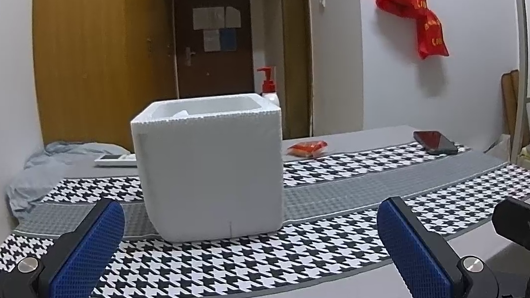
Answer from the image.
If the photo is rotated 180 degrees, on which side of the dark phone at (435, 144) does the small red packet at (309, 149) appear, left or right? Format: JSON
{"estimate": "right"}
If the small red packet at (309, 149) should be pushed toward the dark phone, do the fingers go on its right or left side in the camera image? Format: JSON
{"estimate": "left"}
